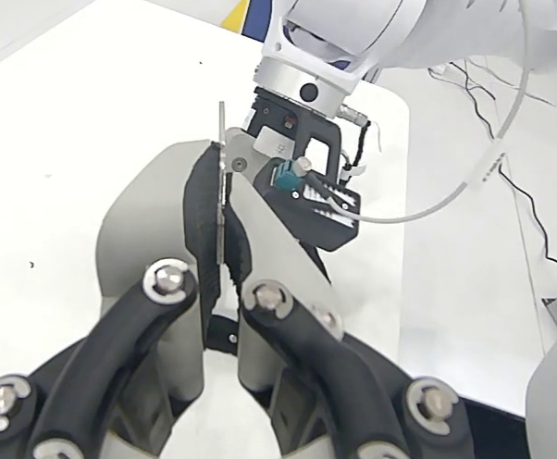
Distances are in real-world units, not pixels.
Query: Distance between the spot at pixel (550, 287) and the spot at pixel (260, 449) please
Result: around 1.49 m
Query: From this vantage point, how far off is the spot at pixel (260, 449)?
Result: around 0.37 m
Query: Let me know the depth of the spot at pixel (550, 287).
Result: around 1.55 m
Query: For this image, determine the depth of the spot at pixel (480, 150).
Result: around 1.96 m
